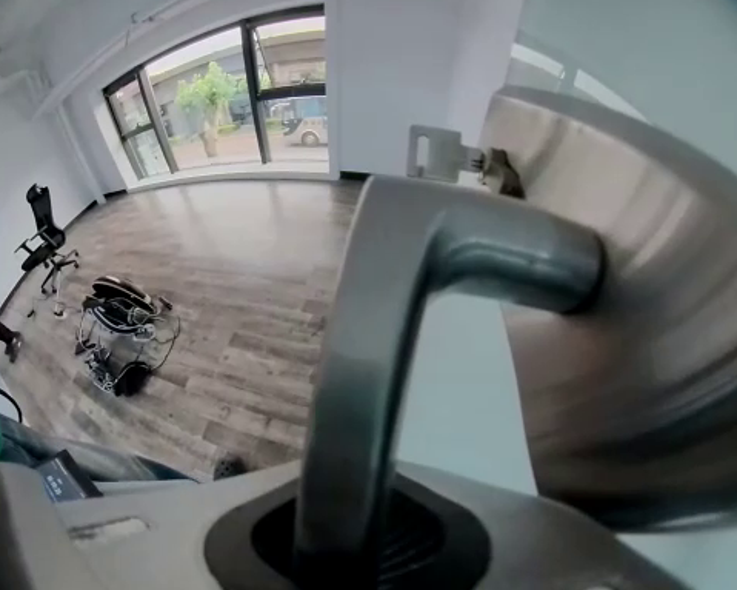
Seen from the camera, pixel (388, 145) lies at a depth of 217.4 centimetres.
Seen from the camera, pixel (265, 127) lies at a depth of 241.1 centimetres.
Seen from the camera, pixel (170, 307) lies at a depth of 123.3 centimetres.
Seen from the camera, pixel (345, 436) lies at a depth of 4.8 centimetres.
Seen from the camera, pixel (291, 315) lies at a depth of 126.5 centimetres.
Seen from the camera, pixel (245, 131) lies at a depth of 246.8 centimetres.
